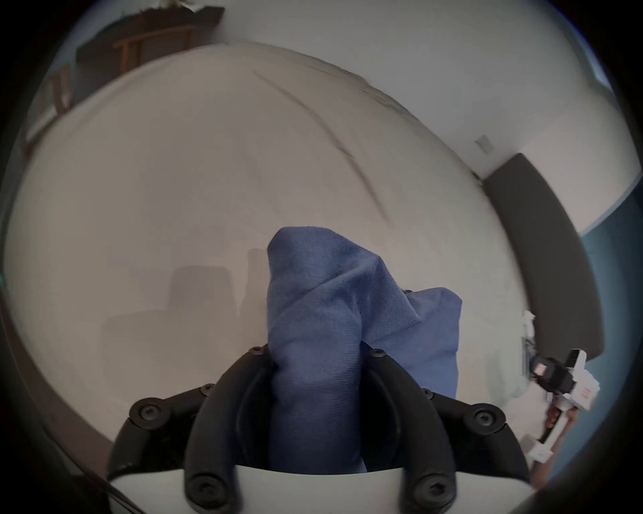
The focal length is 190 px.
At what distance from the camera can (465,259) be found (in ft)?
1.099

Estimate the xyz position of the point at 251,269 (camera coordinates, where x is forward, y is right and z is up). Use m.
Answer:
(0.148, -0.057, -0.010)

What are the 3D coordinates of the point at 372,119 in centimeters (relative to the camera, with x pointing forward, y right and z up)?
(43.9, 14.4, 39.7)

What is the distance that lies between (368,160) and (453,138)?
1.304 m

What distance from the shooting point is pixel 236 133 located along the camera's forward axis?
199mm

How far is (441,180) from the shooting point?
0.479 meters

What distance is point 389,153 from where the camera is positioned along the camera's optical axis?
367 mm

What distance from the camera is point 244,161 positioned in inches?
7.33

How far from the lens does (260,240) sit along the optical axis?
0.529ft

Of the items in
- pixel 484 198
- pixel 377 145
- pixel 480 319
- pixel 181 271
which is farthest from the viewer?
pixel 484 198

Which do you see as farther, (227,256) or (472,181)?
(472,181)

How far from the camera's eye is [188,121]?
0.567 ft

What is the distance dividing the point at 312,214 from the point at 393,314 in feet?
0.428

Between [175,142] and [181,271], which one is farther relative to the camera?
[175,142]

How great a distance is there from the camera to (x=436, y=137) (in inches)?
36.68

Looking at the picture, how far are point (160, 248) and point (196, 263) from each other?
0.120 feet

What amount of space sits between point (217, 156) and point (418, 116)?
1.364m

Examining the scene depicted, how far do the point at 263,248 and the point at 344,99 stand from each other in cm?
54.9

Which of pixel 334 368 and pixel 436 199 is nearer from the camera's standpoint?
pixel 334 368

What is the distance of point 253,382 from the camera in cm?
6.6

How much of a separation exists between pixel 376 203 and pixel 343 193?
5.5 centimetres

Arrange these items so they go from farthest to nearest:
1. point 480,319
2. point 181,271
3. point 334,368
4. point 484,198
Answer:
point 484,198, point 480,319, point 181,271, point 334,368

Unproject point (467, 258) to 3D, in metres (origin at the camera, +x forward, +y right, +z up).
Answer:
(0.340, 0.318, -0.002)
